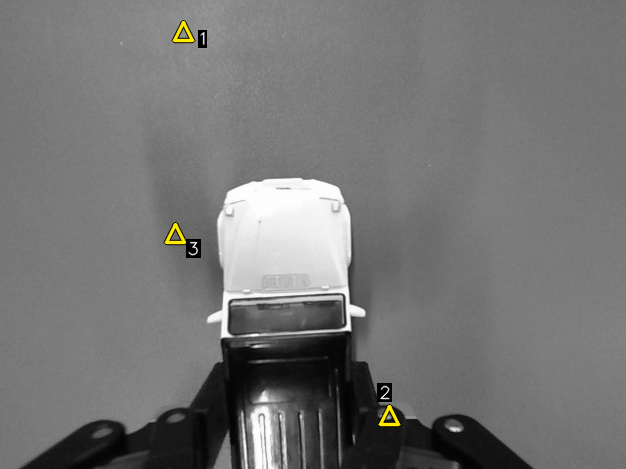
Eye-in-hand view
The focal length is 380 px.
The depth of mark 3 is 16.8 centimeters.
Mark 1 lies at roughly 15.6 centimeters from the camera.
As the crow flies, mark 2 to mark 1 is 16.5 centimeters.
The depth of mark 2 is 11.4 centimeters.
